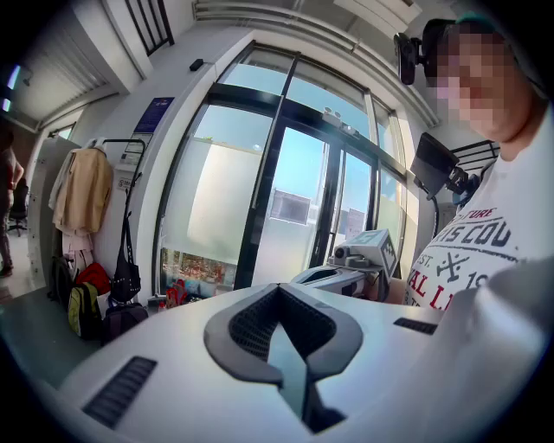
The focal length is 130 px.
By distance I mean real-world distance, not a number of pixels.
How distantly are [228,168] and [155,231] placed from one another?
3.386 ft

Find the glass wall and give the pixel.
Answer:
[225,199]

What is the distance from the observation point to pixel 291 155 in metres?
1.407

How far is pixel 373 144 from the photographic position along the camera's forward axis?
1.554 metres

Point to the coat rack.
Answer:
(131, 140)

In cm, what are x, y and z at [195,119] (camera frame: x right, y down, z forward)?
(-95.2, -118.0, 114.0)

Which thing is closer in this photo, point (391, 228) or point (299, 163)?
point (299, 163)

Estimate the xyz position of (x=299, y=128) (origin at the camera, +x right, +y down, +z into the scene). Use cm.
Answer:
(27.2, -114.4, 139.7)

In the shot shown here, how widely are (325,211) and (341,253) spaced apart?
1341 millimetres

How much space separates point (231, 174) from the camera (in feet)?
4.376

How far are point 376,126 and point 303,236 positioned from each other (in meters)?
2.191

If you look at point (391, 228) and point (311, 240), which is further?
point (391, 228)

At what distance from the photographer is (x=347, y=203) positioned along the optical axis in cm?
151.5

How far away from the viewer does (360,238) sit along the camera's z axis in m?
0.192

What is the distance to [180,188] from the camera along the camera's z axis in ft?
3.976

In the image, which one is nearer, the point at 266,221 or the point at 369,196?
the point at 266,221

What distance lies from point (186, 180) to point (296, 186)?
121.6 centimetres

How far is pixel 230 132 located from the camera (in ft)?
4.346

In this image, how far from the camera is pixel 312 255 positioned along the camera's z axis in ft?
4.656
